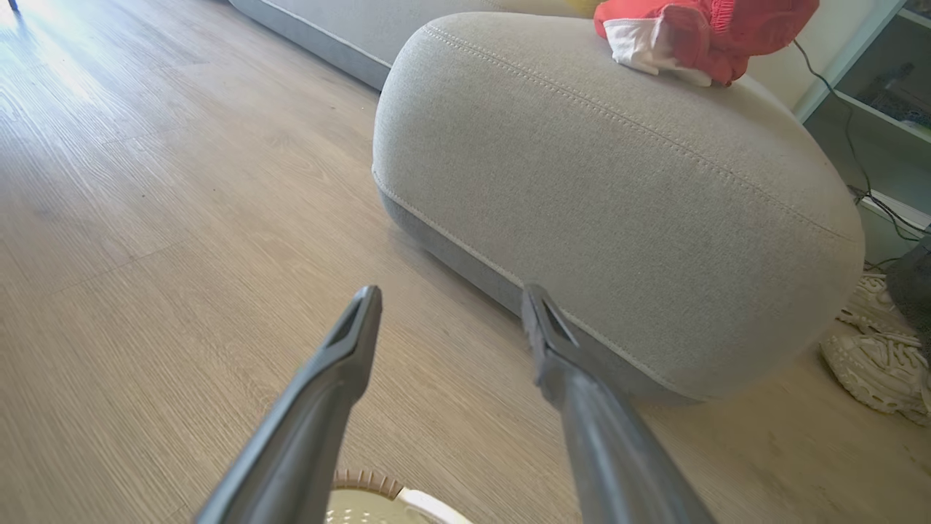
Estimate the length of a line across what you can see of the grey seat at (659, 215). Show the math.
Real size: about 53.3 cm
Edge pixels: (406, 42), (825, 328)
Apparent size = sqrt((825 - 406)^2 + (328 - 42)^2) = 507 px
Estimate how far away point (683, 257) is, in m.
0.333
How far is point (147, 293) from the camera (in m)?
0.431
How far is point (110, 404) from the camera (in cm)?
34.0
